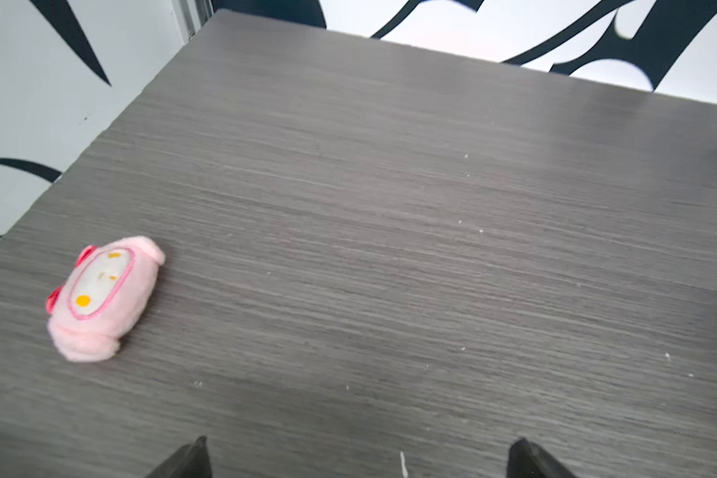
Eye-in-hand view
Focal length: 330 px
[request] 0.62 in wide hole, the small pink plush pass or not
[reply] no
